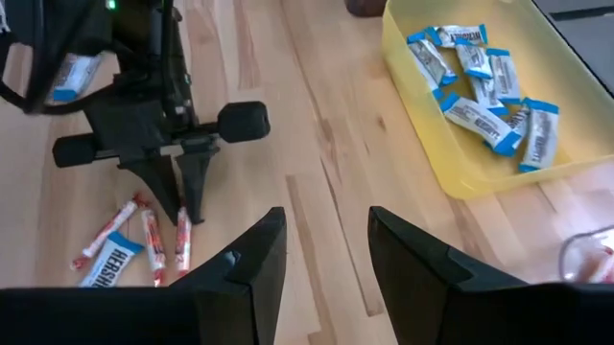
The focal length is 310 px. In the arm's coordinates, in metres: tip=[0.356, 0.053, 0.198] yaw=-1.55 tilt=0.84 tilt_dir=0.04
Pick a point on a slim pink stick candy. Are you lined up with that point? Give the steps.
Slim pink stick candy: pixel (125, 212)
Going straight down, the gripper lands at: (321, 292)
Error right in the image ~ -0.193 m
Error up in the image ~ 0.073 m
Image right, in the arm's axes = (cos(yaw), sin(yaw)) = (cos(-1.55), sin(-1.55)) = (0.021, -1.000)
Image up, in the arm's axes = (-sin(yaw), cos(yaw)) = (1.000, 0.021)
Move = error right * image right + error up * image up = -0.193 * (0.021, -1.000) + 0.073 * (1.000, 0.021) = (0.069, 0.195) m
New position = tip + move = (0.356, 0.053) + (0.069, 0.195) = (0.425, 0.248) m
Distance to move = sqrt(0.069**2 + 0.195**2) = 0.207 m
Lined up (within 0.02 m)? 0.207 >= 0.02, so no
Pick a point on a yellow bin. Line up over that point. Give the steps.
Yellow bin: pixel (481, 180)
Going straight down, the gripper lands at: (321, 292)
Error right in the image ~ 0.142 m
Error up in the image ~ 0.086 m
Image right, in the arm's axes = (cos(yaw), sin(yaw)) = (cos(-1.55), sin(-1.55)) = (0.021, -1.000)
Image up, in the arm's axes = (-sin(yaw), cos(yaw)) = (1.000, 0.021)
Move = error right * image right + error up * image up = 0.142 * (0.021, -1.000) + 0.086 * (1.000, 0.021) = (0.089, -0.140) m
New position = tip + move = (0.356, 0.053) + (0.089, -0.140) = (0.445, -0.087) m
Distance to move = sqrt(0.089**2 + (-0.140)**2) = 0.166 m
Lined up before moving (within 0.02 m)? 0.166 >= 0.02, so no
